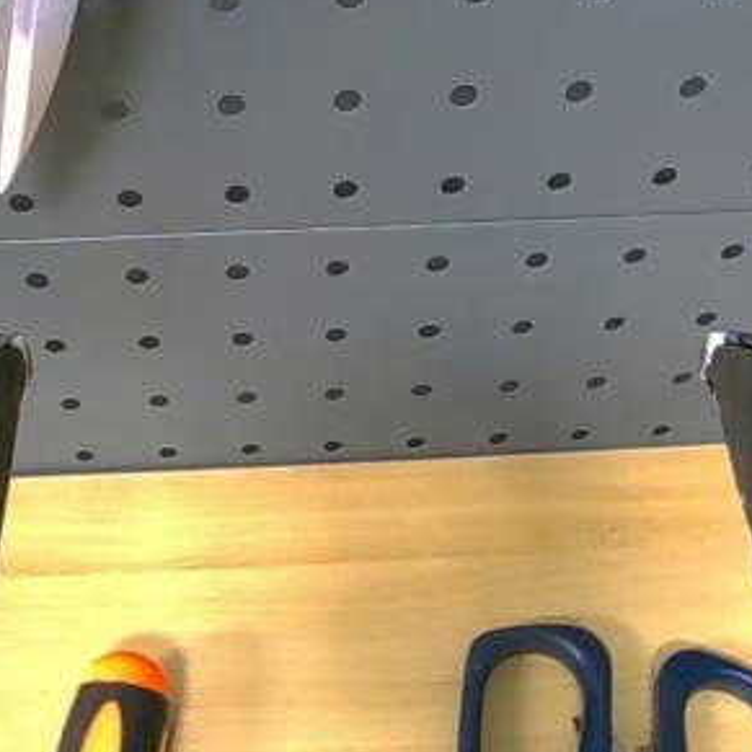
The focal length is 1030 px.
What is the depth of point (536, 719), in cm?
26.7
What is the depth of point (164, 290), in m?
0.273
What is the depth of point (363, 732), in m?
0.267
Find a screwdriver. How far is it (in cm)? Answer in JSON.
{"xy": [109, 717], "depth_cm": 25.8}
